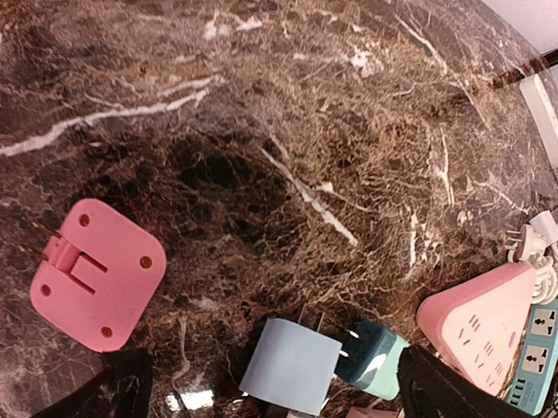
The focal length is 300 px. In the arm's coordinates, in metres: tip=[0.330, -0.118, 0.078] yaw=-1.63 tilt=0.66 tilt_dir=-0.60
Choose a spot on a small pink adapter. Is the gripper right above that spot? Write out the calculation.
Small pink adapter: at (98, 278)
Spot straight below the gripper: (232, 325)
Offset right in the picture ~ -0.068 m
Offset up in the picture ~ 0.027 m
Picture right, in the arm's axes = (cos(yaw), sin(yaw)) = (cos(-1.63), sin(-1.63)) = (-0.059, -0.998)
Picture up, in the arm's axes = (-sin(yaw), cos(yaw)) = (0.998, -0.059)
Move = offset right * picture right + offset up * picture up = -0.068 * (-0.059, -0.998) + 0.027 * (0.998, -0.059) = (0.031, 0.066) m
New position = tip + move = (0.330, -0.118) + (0.031, 0.066) = (0.361, -0.052) m
Distance to move = sqrt(0.031**2 + 0.066**2) = 0.073 m
Lined up (within 0.02 m)? 0.073 >= 0.02, so no
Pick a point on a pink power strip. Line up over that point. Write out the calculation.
Pink power strip: at (473, 321)
Spot straight below the gripper: (232, 325)
Offset right in the picture ~ 0.171 m
Offset up in the picture ~ -0.021 m
Picture right, in the arm's axes = (cos(yaw), sin(yaw)) = (cos(-1.63), sin(-1.63)) = (-0.059, -0.998)
Picture up, in the arm's axes = (-sin(yaw), cos(yaw)) = (0.998, -0.059)
Move = offset right * picture right + offset up * picture up = 0.171 * (-0.059, -0.998) + (-0.021) * (0.998, -0.059) = (-0.031, -0.169) m
New position = tip + move = (0.330, -0.118) + (-0.031, -0.169) = (0.299, -0.287) m
Distance to move = sqrt((-0.031)**2 + (-0.169)**2) = 0.172 m
Lined up to begin with (within 0.02 m)? 0.172 >= 0.02, so no
